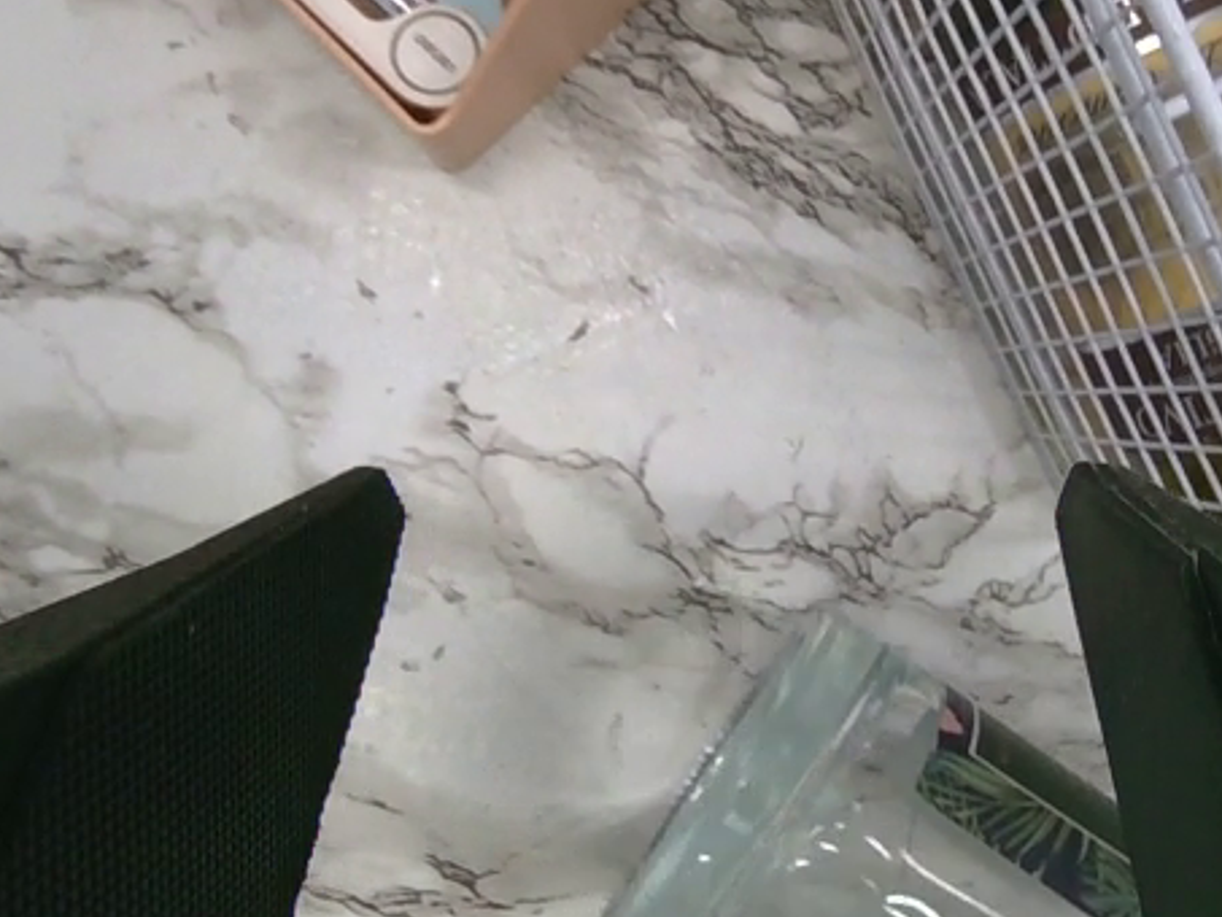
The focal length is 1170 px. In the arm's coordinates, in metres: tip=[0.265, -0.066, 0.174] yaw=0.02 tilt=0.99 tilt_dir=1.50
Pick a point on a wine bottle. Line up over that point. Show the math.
Wine bottle: pixel (1174, 411)
Where the gripper would land: (665, 481)
Gap right in the picture ≈ 0.093 m
Gap up in the picture ≈ 0.014 m
Picture right, in the arm's axes = (cos(yaw), sin(yaw)) = (cos(0.02), sin(0.02)) = (1.000, 0.020)
Picture up, in the arm's axes = (-sin(yaw), cos(yaw)) = (-0.020, 1.000)
Move = gap right × picture right + gap up × picture up = 0.093 × (1.000, 0.020) + 0.014 × (-0.020, 1.000) = (0.093, 0.016) m
New position = tip + move = (0.265, -0.066) + (0.093, 0.016) = (0.358, -0.050) m
Distance to move = √(0.093² + 0.016²) = 0.094 m
Lined up already (within 0.02 m)? 0.094 ≥ 0.02, so no
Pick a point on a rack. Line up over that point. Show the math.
Rack: pixel (937, 20)
Where the gripper would land: (665, 481)
Gap right in the picture ≈ 0.053 m
Gap up in the picture ≈ 0.099 m
Picture right, in the arm's axes = (cos(yaw), sin(yaw)) = (cos(0.02), sin(0.02)) = (1.000, 0.020)
Picture up, in the arm's axes = (-sin(yaw), cos(yaw)) = (-0.020, 1.000)
Move = gap right × picture right + gap up × picture up = 0.053 × (1.000, 0.020) + 0.099 × (-0.020, 1.000) = (0.051, 0.100) m
New position = tip + move = (0.265, -0.066) + (0.051, 0.100) = (0.316, 0.034) m
Distance to move = √(0.051² + 0.100²) = 0.112 m
Lined up already (within 0.02 m)? 0.112 ≥ 0.02, so no
